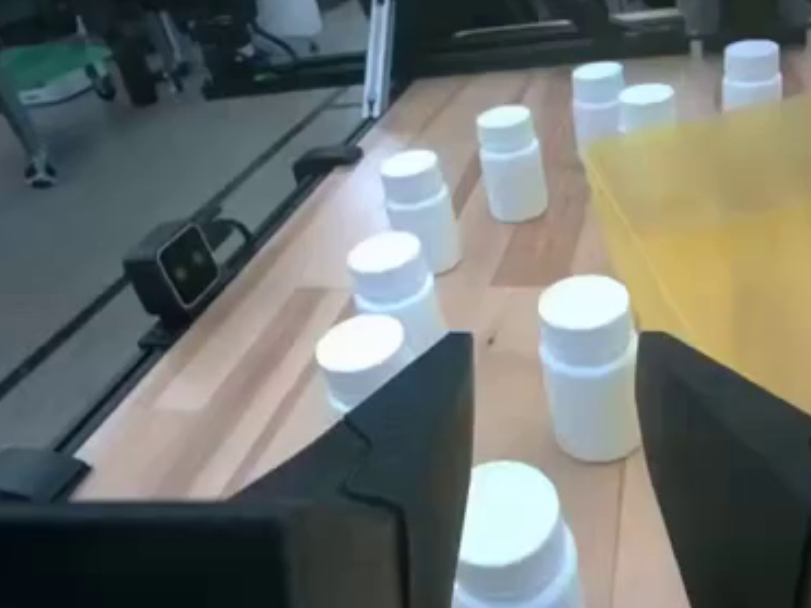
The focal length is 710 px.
[request] To widen the gripper's gap from the cap at pixel 585,301, is a move to the left or to the right needed?
[reply] left
[request] Is the cap at pixel 585,301 supposed to come closer to the camera or go farther from the camera to get to the bottle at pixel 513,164?
[reply] farther
[request] vertically in the picture, does the cap at pixel 585,301 go down or up to reach the bottle?
[reply] up
